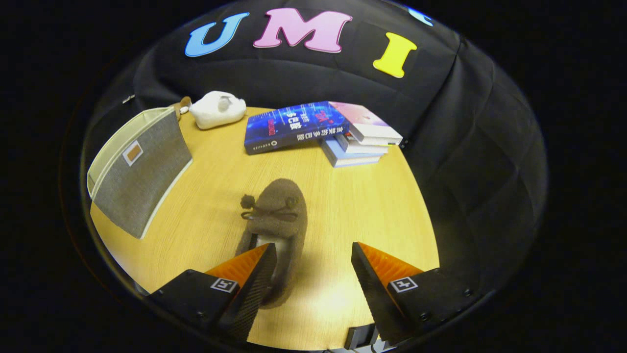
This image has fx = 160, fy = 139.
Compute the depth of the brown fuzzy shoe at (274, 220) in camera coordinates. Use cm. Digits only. 20.2
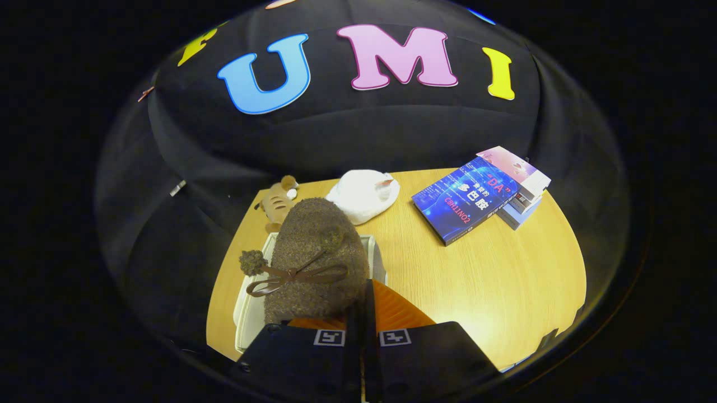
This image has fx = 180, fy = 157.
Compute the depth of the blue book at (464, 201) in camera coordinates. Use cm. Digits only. 40.9
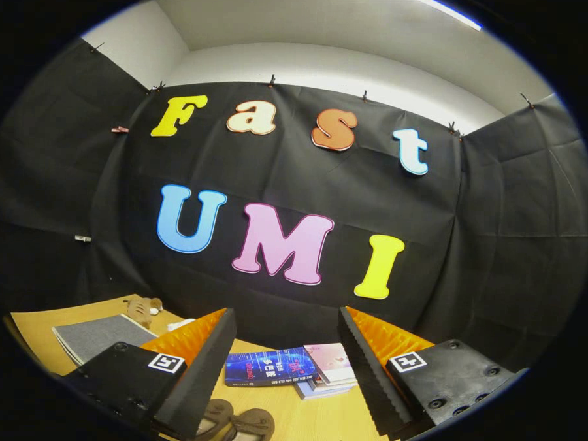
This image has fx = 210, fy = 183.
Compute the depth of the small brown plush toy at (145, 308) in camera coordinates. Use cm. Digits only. 65.5
